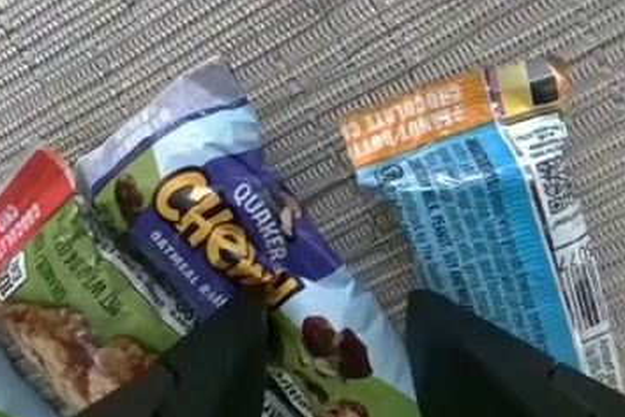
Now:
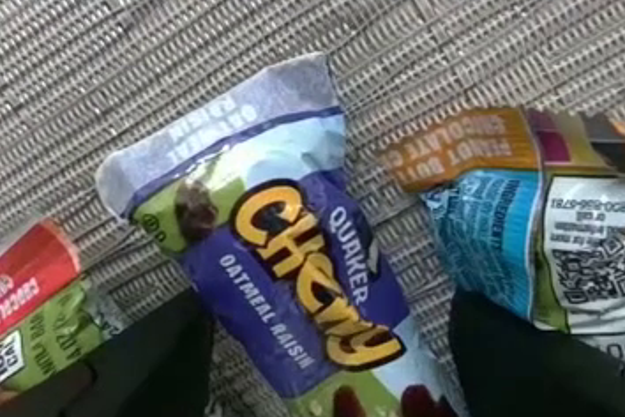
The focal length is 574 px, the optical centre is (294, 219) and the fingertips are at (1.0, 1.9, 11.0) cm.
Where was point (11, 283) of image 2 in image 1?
[16, 212]
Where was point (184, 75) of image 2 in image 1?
[175, 45]
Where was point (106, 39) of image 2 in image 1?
[112, 13]
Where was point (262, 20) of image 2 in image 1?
[242, 2]
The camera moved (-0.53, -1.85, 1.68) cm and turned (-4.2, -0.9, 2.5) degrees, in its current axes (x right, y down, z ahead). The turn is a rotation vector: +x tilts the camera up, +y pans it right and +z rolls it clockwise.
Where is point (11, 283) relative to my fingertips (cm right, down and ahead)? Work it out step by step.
Same point in image 1: (16, 212)
Lens distortion: small
With the camera's turn undone = (16, 212) rotated by (4.2, 0.9, -2.5) degrees = (25, 182)
Shift in y = 182 - 283 = -101 px
Pixels from centre = 182 - 219 = -37 px
Depth = (focal length × move down - pixels from centre × move ahead) / shift = (574 × (-1.85) - (-37) × 1.68) / (-101) = (-1061.9 - (-62.16)) / (-101) = -999.74 / (-101) = 9.9 cm
Right of the camera = (x - centre x) × depth / focal length = (11 - 294) × 9.9 / 574 = -4.9 cm
Down from the camera = (y - centre y) × depth / focal length = (283 - 219) × 9.9 / 574 = 1.1 cm
Offset = (right, down, depth) - fingertips = (-4.9, 1.1, 9.9) - (1.0, 1.9, 11.0) = (-5.9, -0.8, -1.1) cm
Between the fingers? no
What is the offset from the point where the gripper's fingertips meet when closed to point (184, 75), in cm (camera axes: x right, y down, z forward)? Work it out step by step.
Same point in image 1: (175, 45)
Lens distortion: small
With the camera's turn undone = (175, 45) rotated by (4.2, 0.9, -2.5) degrees = (173, 4)
Shift in y = 4 - 75 = -71 px
Pixels from centre = 4 - 219 = -215 px
Depth = (focal length × move down - pixels from centre × move ahead) / shift = (574 × (-1.85) - (-215) × 1.68) / (-71) = (-1061.9 - (-361.2)) / (-71) = -700.7 / (-71) = 9.9 cm
Right of the camera = (x - centre x) × depth / focal length = (184 - 294) × 9.9 / 574 = -1.9 cm
Down from the camera = (y - centre y) × depth / focal length = (75 - 219) × 9.9 / 574 = -2.5 cm
Offset = (right, down, depth) - fingertips = (-1.9, -2.5, 9.9) - (1.0, 1.9, 11.0) = (-2.9, -4.4, -1.1) cm
Between the fingers? no
